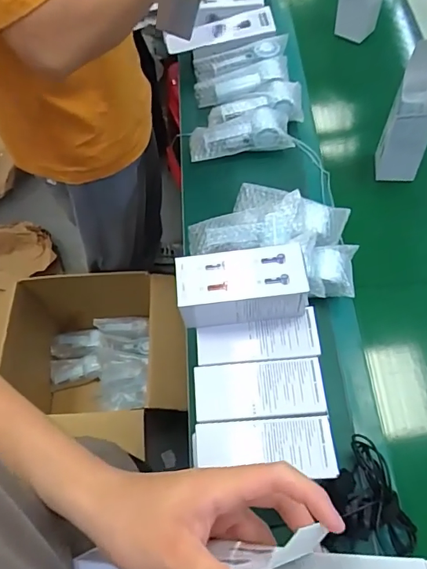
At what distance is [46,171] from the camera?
91.8 centimetres

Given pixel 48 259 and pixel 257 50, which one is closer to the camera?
pixel 257 50

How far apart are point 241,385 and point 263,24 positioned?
0.907m

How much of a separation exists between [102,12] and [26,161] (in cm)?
42.8

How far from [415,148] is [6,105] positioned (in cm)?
73.0

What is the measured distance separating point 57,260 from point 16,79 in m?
1.112

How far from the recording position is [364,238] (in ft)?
3.663

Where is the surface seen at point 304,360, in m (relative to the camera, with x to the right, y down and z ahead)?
(0.119, 0.100, 0.579)

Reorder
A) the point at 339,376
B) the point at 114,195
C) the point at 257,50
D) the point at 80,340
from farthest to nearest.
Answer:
the point at 80,340, the point at 114,195, the point at 257,50, the point at 339,376

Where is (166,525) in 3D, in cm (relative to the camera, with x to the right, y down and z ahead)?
(-2.8, 14.4, 26.3)

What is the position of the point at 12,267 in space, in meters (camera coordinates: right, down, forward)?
(-0.801, -0.066, 1.809)

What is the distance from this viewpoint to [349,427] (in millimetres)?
683

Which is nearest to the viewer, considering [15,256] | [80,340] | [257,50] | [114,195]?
[257,50]

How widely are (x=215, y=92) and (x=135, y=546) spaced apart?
96.6 cm

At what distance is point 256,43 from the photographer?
1.041 m

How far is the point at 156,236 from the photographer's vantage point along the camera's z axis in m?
1.631

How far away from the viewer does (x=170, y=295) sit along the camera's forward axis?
1.234m

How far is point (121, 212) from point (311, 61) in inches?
25.88

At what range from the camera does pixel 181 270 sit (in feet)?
1.877

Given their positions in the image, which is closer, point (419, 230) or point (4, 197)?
point (419, 230)

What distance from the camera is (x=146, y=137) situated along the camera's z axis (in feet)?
3.226

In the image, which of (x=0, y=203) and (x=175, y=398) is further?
(x=0, y=203)

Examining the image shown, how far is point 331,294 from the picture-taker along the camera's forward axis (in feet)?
2.464
